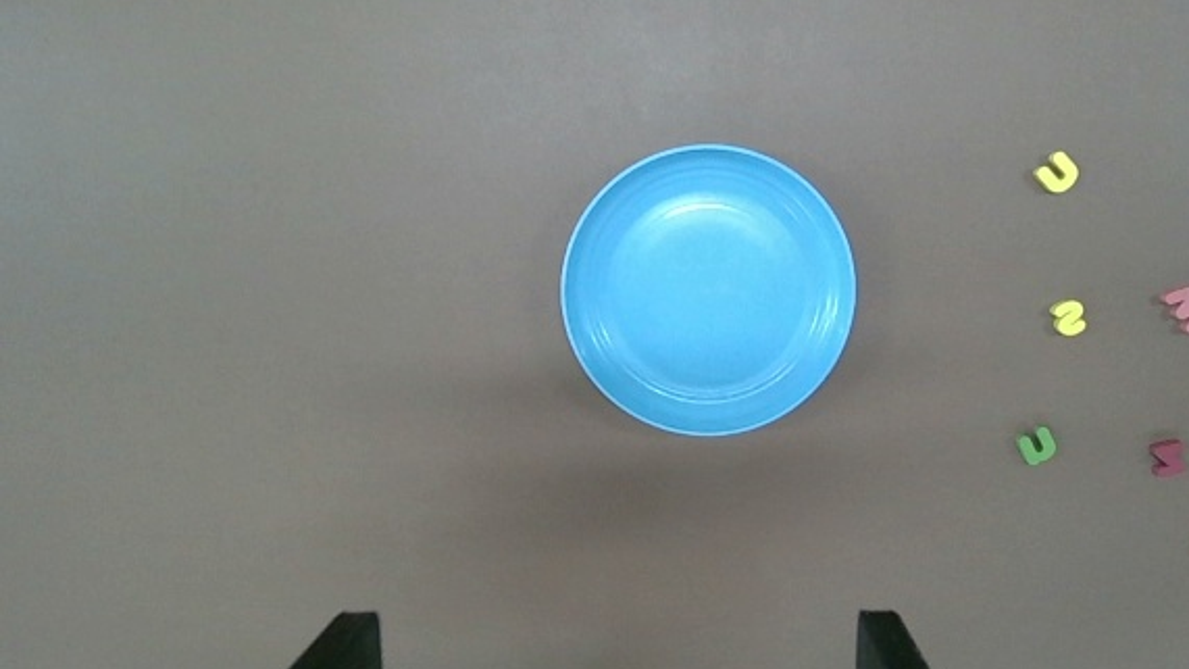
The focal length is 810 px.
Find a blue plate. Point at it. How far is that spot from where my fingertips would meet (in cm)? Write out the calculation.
Where the fingertips would meet: pixel (622, 629), depth ≈ 16.4 cm
Blue plate: pixel (709, 292), depth ≈ 56.2 cm
Forward = object depth - fingertip depth = 56.2 - 16.4 = 39.8 cm
Right of the fingertips ≈ 3.5 cm
Down from the fingertips ≈ -8.4 cm
Total distance = sqrt(forward^2 + right^2 + down^2) = sqrt(39.8^2 + 3.5^2 + (-8.4)^2) = 40.8 cm
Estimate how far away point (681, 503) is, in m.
0.592
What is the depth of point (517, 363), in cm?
57.5
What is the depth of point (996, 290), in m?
0.570
